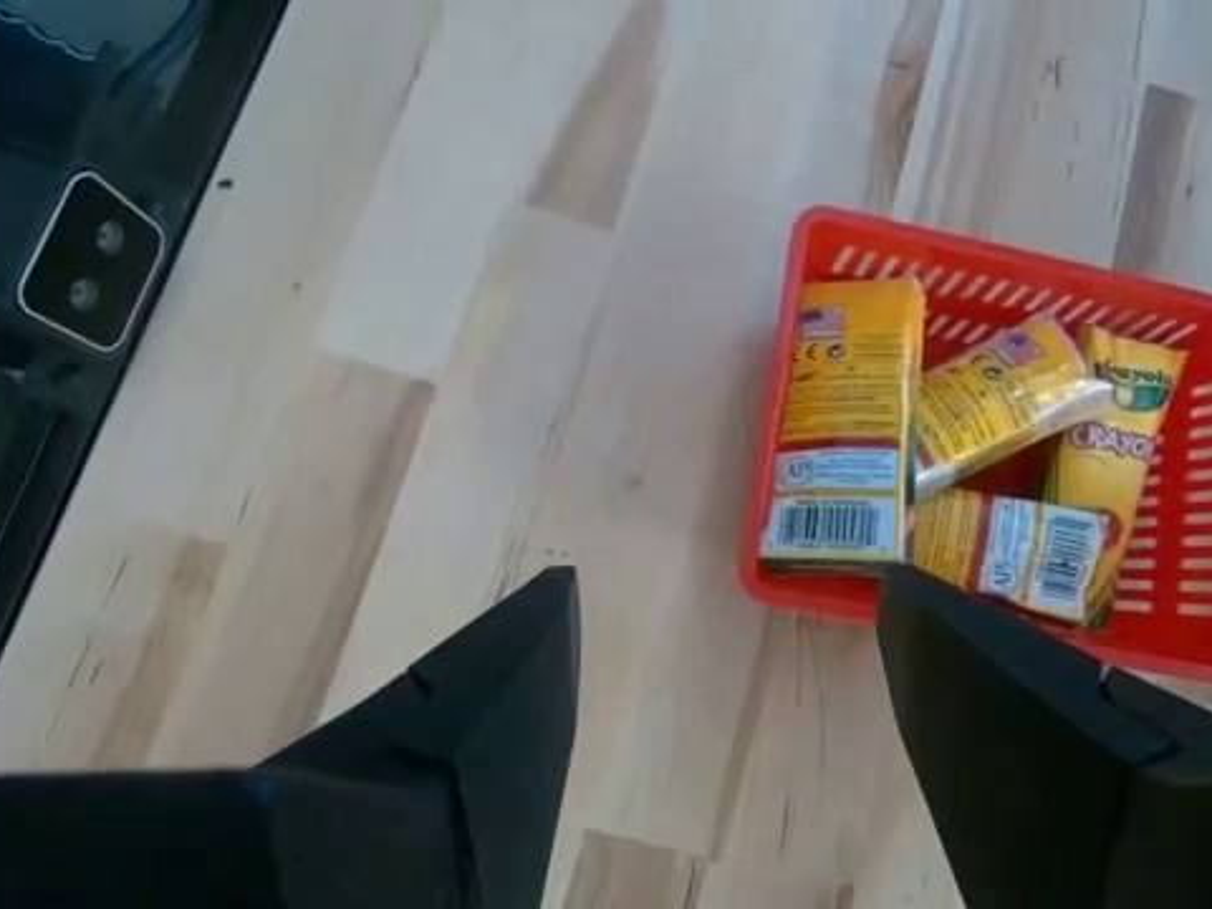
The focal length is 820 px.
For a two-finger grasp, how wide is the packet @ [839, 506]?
roughly 0.035 m

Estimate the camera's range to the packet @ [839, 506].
roughly 0.212 m

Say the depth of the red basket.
roughly 0.246 m

